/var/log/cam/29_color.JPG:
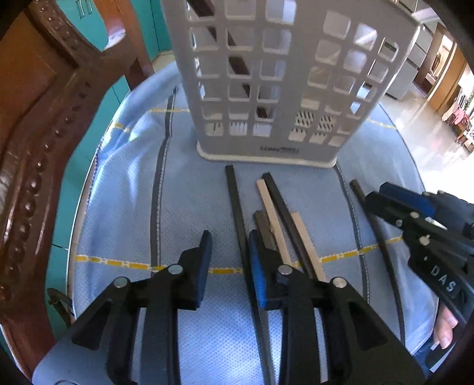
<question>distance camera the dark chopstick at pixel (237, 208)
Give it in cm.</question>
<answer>14.4 centimetres</answer>
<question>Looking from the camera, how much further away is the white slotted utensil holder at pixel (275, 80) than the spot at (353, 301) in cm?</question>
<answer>4.0 centimetres</answer>
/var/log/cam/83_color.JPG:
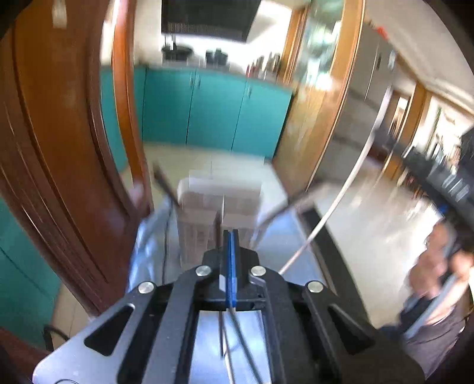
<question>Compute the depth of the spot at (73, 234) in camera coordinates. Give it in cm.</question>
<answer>15.6 centimetres</answer>
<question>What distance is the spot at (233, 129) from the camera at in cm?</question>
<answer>158.7 centimetres</answer>
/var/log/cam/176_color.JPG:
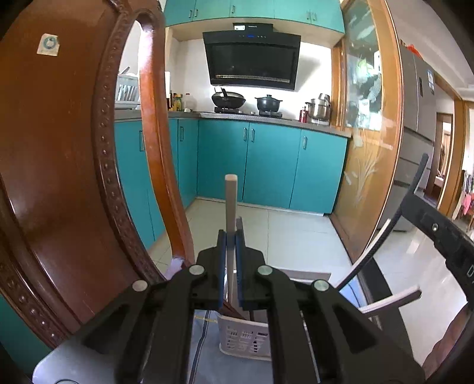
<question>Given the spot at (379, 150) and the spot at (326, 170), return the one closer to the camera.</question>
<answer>The spot at (379, 150)</answer>
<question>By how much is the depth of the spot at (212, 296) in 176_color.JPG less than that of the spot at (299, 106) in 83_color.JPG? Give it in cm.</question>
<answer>132.4 centimetres</answer>
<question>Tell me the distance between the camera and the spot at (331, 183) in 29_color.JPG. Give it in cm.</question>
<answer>16.0 centimetres</answer>
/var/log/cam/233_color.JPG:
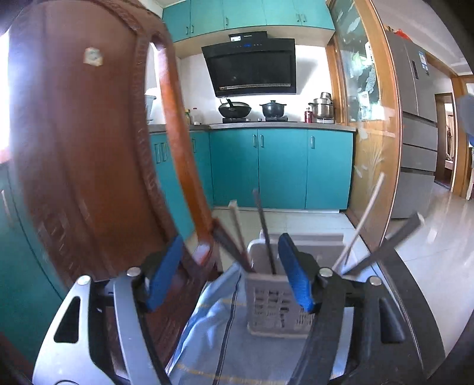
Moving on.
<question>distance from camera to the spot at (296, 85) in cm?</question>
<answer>168.6 centimetres</answer>
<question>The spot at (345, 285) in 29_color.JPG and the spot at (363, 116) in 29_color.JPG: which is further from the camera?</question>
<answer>The spot at (363, 116) in 29_color.JPG</answer>
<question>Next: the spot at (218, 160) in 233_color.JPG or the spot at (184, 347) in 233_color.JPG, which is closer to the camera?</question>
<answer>The spot at (184, 347) in 233_color.JPG</answer>
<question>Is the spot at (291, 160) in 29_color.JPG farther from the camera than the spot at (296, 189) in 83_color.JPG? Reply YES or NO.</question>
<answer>NO</answer>
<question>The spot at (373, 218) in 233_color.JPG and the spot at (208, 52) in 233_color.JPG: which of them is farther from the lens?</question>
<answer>The spot at (208, 52) in 233_color.JPG</answer>
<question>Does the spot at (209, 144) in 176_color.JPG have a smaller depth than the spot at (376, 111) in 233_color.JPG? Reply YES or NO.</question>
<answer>NO</answer>
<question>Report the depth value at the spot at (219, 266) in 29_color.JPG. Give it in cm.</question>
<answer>12.5 centimetres</answer>
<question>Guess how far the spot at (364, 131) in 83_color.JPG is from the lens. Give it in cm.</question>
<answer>149.3 centimetres</answer>
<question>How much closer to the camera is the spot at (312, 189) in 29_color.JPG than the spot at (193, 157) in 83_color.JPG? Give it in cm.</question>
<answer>148.9 centimetres</answer>
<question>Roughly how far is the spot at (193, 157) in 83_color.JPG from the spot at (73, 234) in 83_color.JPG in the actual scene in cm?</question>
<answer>154.5 centimetres</answer>
